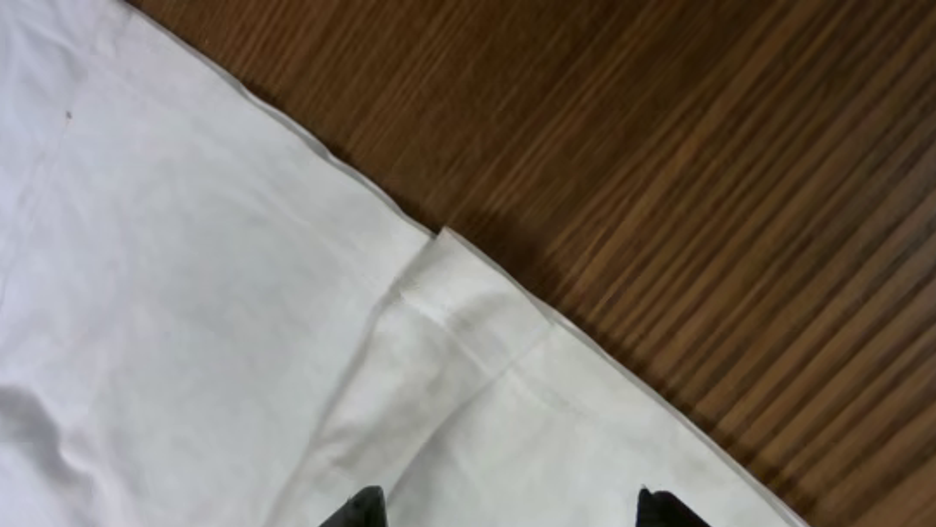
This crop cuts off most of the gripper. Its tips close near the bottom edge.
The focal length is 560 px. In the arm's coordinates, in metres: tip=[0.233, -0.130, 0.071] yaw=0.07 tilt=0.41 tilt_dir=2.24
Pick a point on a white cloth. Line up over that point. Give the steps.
White cloth: pixel (256, 353)
Spot straight below the gripper: (589, 397)
Gap right in the picture: about -0.124 m
Gap up in the picture: about 0.008 m
Picture right, in the arm's axes = (cos(yaw), sin(yaw)) = (cos(0.07), sin(0.07)) = (0.998, 0.070)
Picture up, in the arm's axes = (-sin(yaw), cos(yaw)) = (-0.070, 0.998)
Move = gap right * picture right + gap up * picture up = -0.124 * (0.998, 0.070) + 0.008 * (-0.070, 0.998) = (-0.124, -0.001) m
Goal = tip + move = (0.233, -0.130) + (-0.124, -0.001) = (0.109, -0.131) m
Distance to move = sqrt((-0.124)^2 + (-0.001)^2) = 0.124 m
Lined up before moving (within 0.02 m)? 0.124 >= 0.02, so no
